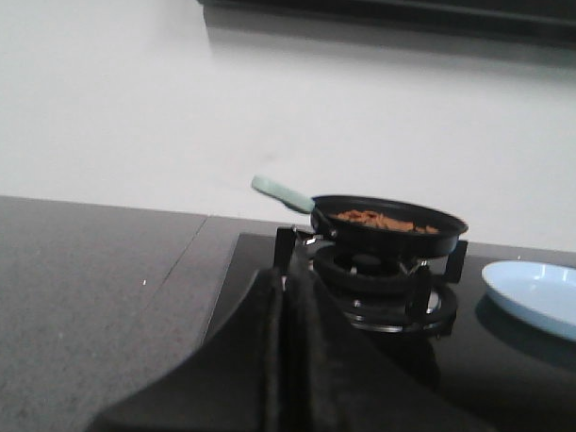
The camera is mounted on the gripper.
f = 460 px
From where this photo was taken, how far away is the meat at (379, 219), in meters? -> 0.516 metres
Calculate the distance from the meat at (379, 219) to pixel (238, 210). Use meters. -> 0.301 metres
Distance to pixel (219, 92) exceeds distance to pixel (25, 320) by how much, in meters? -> 0.319 metres
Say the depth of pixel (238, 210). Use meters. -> 0.755 metres
